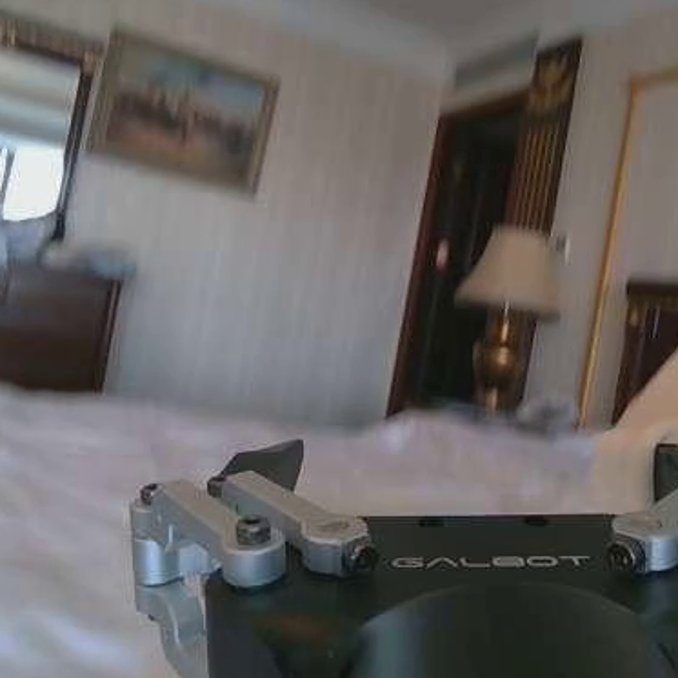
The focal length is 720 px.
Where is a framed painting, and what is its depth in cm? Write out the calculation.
Pixel: (179, 111)
Edge pixels: (100, 88), (266, 136)
Apparent size = √((266 - 100)² + (136 - 88)²) = 173 px
Actual size ≈ 79.7 cm
Depth = focal length × actual size / apparent size = 720 × 79.7 / 173 = 331.7 cm
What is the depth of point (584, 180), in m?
2.996
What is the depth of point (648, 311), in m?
2.478
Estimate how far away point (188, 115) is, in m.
3.501
